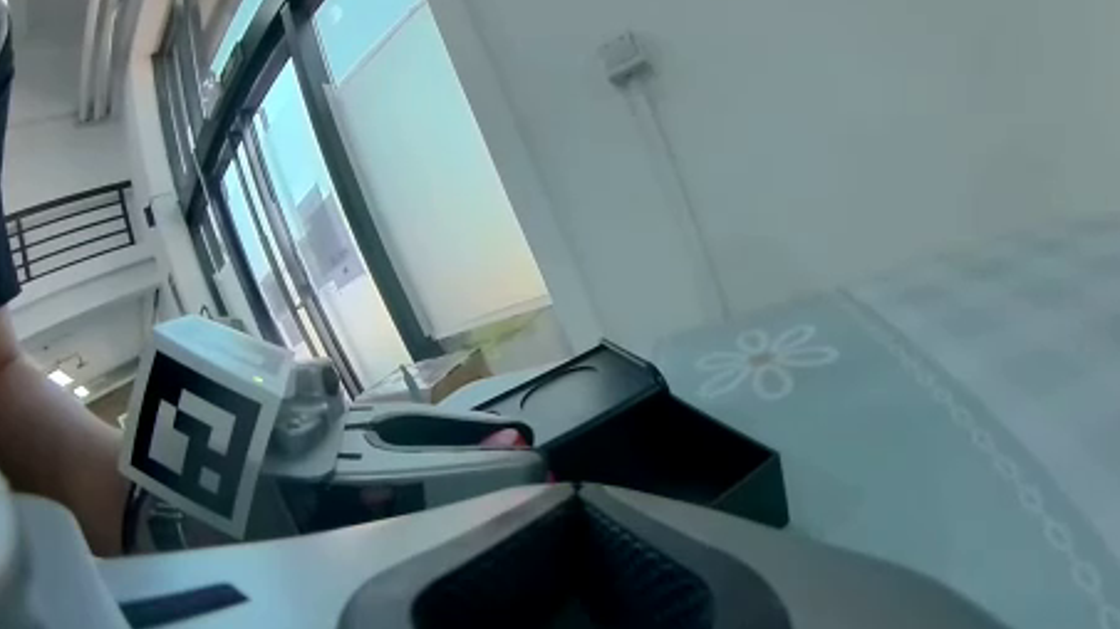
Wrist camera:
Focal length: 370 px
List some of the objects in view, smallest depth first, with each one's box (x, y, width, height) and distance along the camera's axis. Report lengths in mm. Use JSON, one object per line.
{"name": "white power socket", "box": [597, 32, 55, 55], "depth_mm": 655}
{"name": "brown cardboard box", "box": [359, 349, 132, 55], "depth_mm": 1092}

